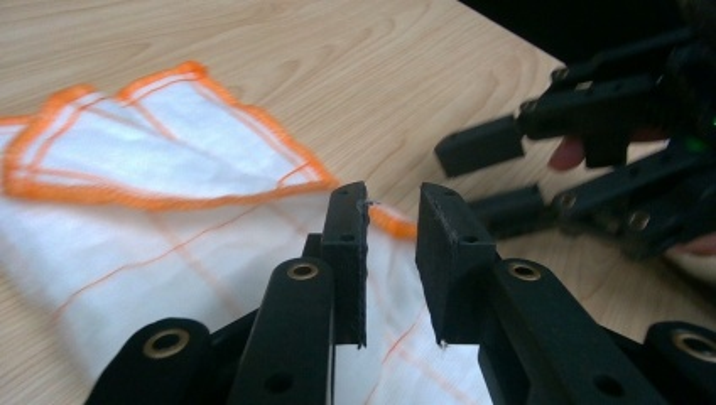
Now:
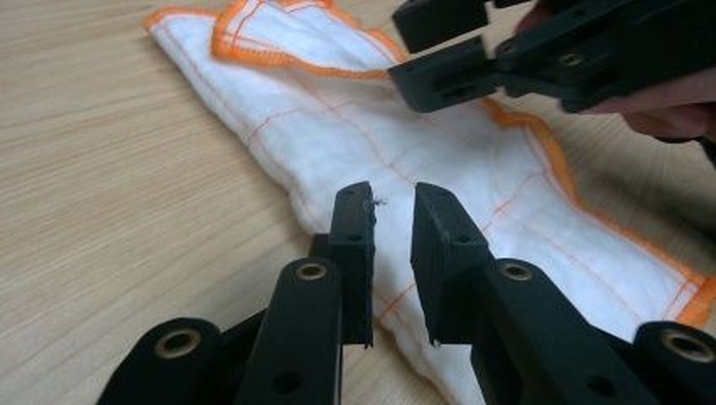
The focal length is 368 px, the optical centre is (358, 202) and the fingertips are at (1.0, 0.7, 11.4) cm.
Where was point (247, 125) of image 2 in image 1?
[45, 306]
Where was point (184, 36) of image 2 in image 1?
out of view
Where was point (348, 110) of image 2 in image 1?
[203, 244]
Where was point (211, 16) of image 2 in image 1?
[12, 125]
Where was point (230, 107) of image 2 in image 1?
[26, 275]
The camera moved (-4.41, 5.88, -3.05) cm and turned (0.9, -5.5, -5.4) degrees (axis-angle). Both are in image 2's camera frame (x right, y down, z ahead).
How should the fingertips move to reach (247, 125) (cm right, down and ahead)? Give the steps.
Same point in image 1: (45, 306)
Lens distortion: small
Corrected for the turn = (45, 306) rotated by (-0.9, 5.5, 5.4) degrees = (93, 278)
Disparity in x = 93 − 247 = -154 px
Pixels from centre = 93 − 358 = -265 px
Depth = (focal length × move right − pixels from centre × move ahead) / disparity = (368 × (-4.41) − (-265) × (-3.05)) / (-154) = (-1622.88 − 808.25) / (-154) = -2431.13 / (-154) = 15.8 cm
Right of the camera = (x − centre x) × depth / focal length = (247 − 358) × 15.8 / 368 = -4.8 cm
Down from the camera = (y − centre y) × depth / focal length = (125 − 202) × 15.8 / 368 = -3.3 cm
From the fingertips = (right, down, depth) − fingertips = (-4.8, -3.3, 15.8) − (1.0, 0.7, 11.4) = (-5.8, -4.0, 4.4) cm
Would the fingertips close on that exact spot? no
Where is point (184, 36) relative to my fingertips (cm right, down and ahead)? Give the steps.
Same point in image 1: out of view, so can't triangulate
Depth ≈ 18.2 cm
Right of the camera = (x − centre x) × depth / focal length = (184 − 358) × 18.2 / 368 = -8.6 cm
Down from the camera = (y − centre y) × depth / focal length = (36 − 202) × 18.2 / 368 = -8.2 cm
From the fingertips = (right, down, depth) − fingertips = (-8.6, -8.2, 18.2) − (1.0, 0.7, 11.4) = (-9.6, -8.9, 6.8) cm
Would the fingertips close on that exact spot? no
